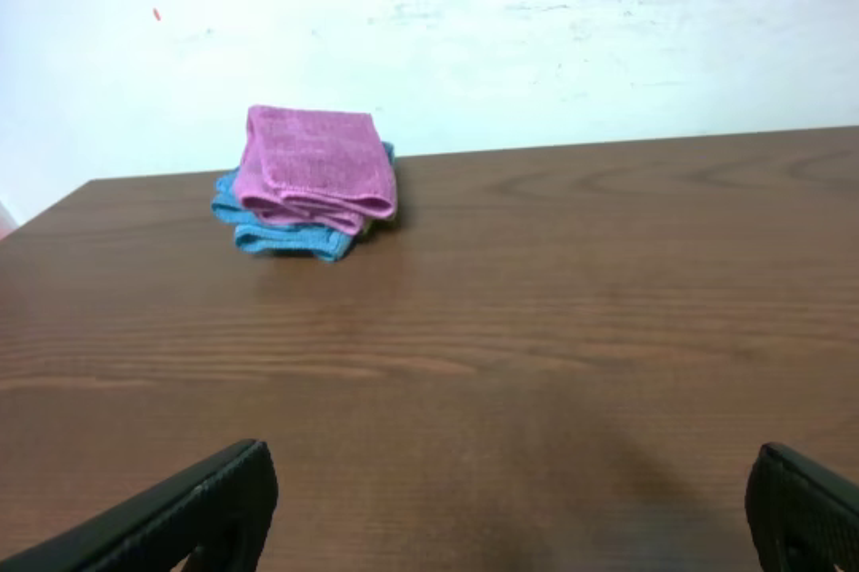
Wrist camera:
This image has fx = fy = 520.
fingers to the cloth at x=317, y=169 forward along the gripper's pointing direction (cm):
35
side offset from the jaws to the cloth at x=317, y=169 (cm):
15 left
